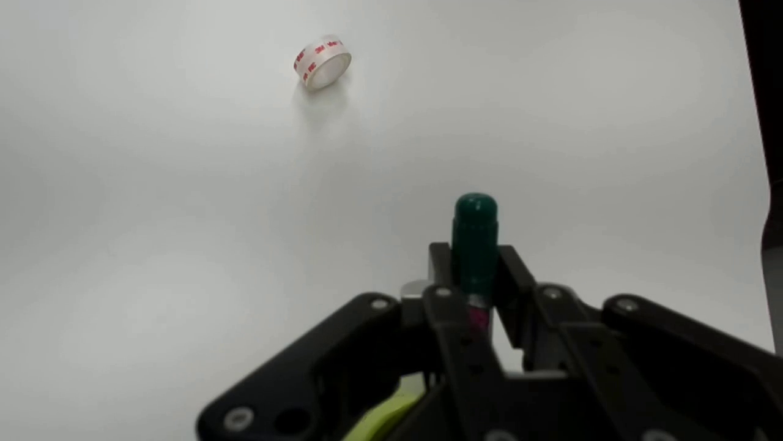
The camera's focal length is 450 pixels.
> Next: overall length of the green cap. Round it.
Roughly 4 centimetres.
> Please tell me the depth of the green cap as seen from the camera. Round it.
Roughly 16 centimetres.
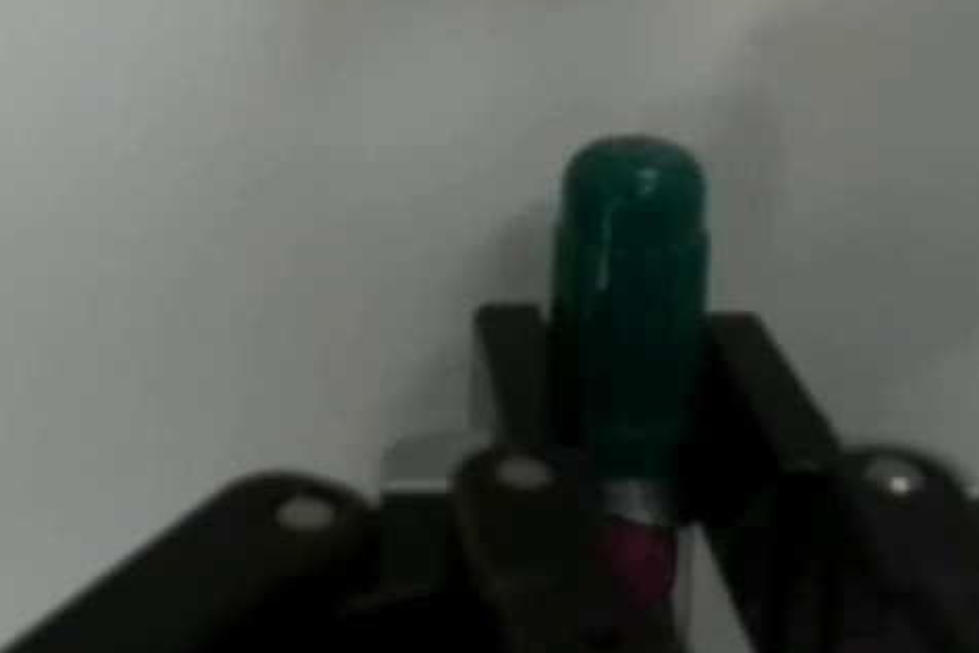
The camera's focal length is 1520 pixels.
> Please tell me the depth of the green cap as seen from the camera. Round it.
Roughly 16 centimetres.
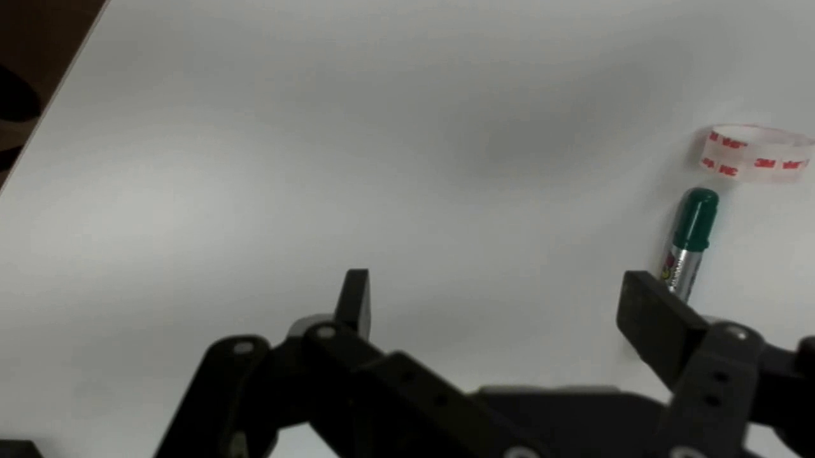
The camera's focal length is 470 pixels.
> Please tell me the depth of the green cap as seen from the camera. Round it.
Roughly 26 centimetres.
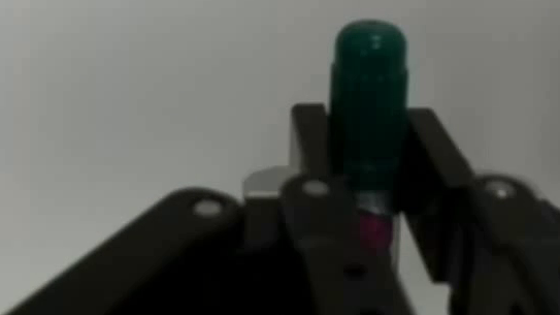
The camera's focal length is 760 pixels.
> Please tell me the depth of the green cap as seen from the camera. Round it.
Roughly 16 centimetres.
